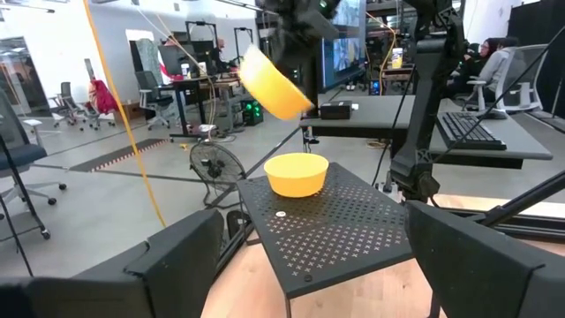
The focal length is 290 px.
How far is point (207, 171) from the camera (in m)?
2.574
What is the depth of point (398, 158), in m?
0.650
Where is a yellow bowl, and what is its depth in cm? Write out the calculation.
Position in the image: (295, 170)
Edges: (267, 175), (325, 175)
Apparent size = 325 - 267 = 58 px
Physical size ≈ 9.9 cm
Distance from the camera = focal length * physical size / apparent size = 290 * 9.9 / 58 = 49.5 cm
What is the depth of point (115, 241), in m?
2.185
